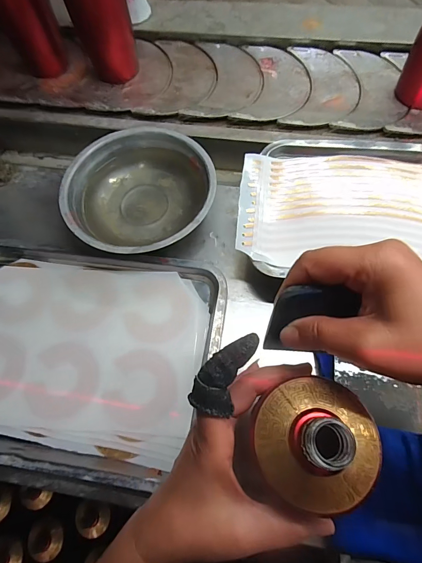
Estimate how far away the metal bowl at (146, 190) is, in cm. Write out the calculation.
Opposite edges: (59, 190), (216, 190)
Real span: about 21.2 cm
Apparent span = 216 - 59 = 157 px
Focal length: about 340 px
Distance = focal length * real span / apparent span = 340 * 21.2 / 157 = 45.9 cm
